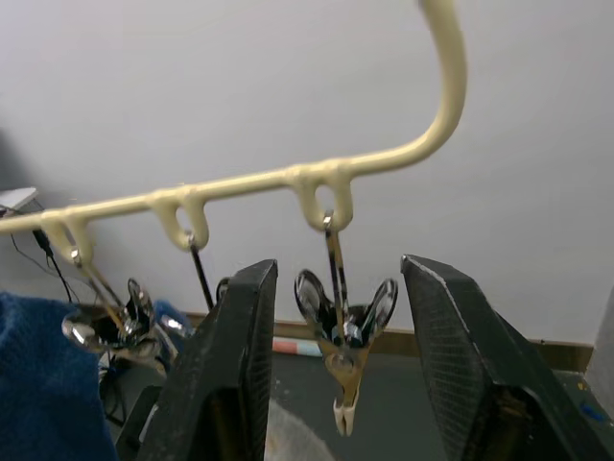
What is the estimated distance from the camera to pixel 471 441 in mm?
66

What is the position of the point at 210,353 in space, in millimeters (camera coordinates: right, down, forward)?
(-17, 21, 64)

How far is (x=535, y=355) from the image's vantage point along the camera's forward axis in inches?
2.50

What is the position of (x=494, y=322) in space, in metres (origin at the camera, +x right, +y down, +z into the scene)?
(0.034, 0.017, 0.069)

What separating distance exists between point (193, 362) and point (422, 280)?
5.6 cm

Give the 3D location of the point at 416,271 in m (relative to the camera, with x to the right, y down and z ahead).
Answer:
(0.027, 0.010, 0.096)

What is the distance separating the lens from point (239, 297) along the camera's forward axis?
0.08 meters

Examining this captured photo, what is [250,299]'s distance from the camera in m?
0.08

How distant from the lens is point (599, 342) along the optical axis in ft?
2.81

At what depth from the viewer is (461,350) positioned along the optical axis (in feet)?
0.22

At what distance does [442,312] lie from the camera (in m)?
0.08

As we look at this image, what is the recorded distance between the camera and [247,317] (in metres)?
0.07

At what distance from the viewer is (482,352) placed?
6.3 cm

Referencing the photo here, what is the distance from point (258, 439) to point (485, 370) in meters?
0.04
